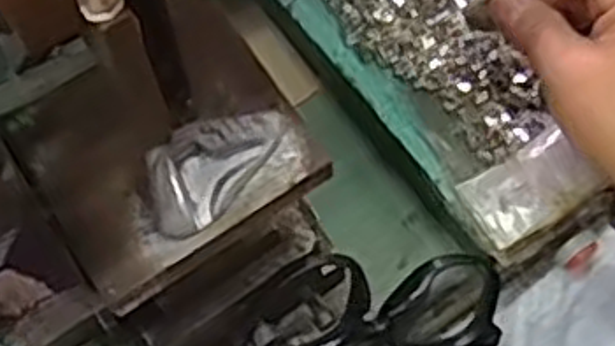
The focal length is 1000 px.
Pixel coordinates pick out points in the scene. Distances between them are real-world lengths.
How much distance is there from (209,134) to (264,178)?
2.1 cm

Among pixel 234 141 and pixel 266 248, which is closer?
pixel 234 141

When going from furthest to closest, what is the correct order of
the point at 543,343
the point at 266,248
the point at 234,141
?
1. the point at 543,343
2. the point at 266,248
3. the point at 234,141

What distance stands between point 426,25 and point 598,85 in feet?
0.374

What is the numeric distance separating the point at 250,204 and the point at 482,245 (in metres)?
0.140

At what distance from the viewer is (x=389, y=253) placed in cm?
43.8

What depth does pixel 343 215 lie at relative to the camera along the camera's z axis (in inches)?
17.70

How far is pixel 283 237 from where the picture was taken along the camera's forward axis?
35.5 centimetres

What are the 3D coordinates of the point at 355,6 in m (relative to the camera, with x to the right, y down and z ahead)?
(0.022, -0.077, 0.453)

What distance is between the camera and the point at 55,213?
0.979ft

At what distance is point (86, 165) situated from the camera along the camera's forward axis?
0.991ft

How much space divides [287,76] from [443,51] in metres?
0.075

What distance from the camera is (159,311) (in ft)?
1.112

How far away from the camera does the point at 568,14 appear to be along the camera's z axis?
1.286 feet

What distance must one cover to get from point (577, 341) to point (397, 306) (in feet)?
0.433

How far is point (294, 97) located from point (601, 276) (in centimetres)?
17.1

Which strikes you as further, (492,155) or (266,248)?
(492,155)

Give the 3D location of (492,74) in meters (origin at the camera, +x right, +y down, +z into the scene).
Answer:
(0.084, -0.044, 0.447)

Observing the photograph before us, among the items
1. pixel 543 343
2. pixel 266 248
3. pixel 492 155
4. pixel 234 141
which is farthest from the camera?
pixel 543 343

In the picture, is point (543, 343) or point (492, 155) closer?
point (492, 155)

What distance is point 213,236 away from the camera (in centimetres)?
29.5

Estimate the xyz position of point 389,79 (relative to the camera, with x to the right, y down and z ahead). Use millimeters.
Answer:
(36, -41, 439)

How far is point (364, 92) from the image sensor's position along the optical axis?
0.434 meters
